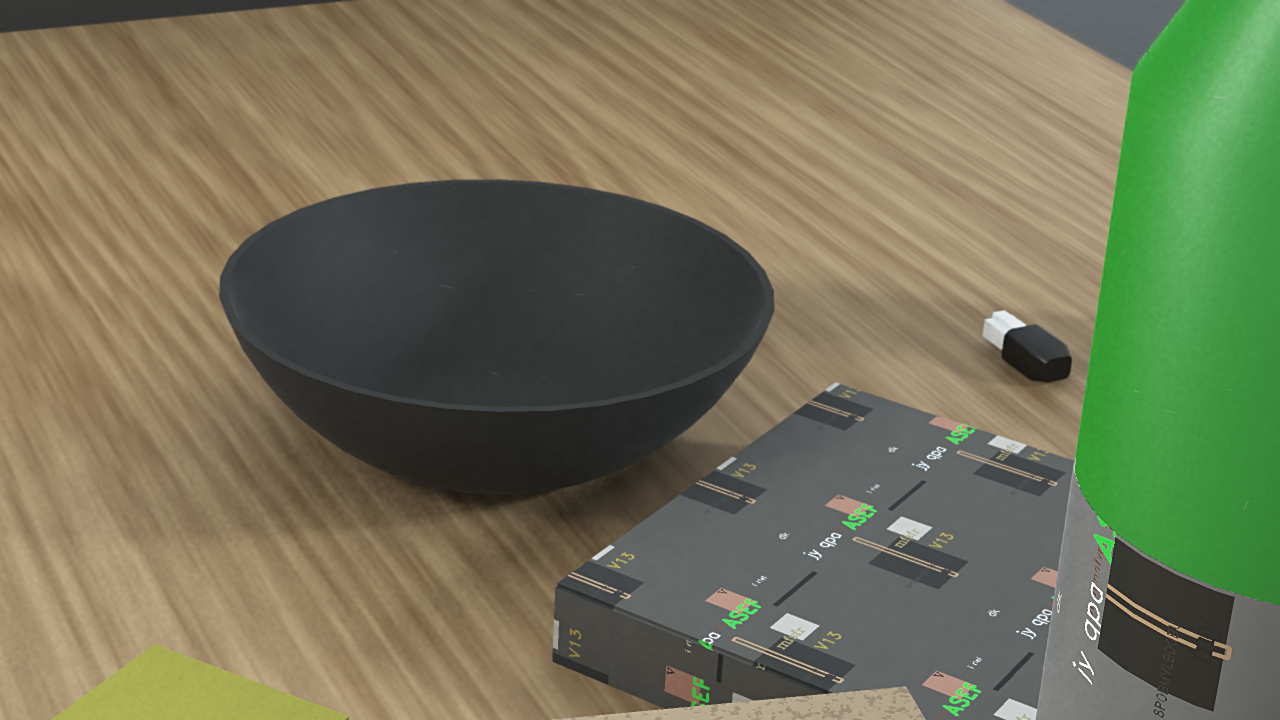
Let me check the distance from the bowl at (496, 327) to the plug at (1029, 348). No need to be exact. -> 19 cm
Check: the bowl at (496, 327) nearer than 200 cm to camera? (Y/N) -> Y
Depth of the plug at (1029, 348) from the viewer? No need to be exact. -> 84 cm
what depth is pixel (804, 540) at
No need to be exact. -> 69 cm
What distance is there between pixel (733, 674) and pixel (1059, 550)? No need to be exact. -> 11 cm
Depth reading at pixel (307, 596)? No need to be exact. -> 69 cm
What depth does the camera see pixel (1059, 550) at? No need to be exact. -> 69 cm
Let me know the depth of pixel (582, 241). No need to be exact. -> 84 cm
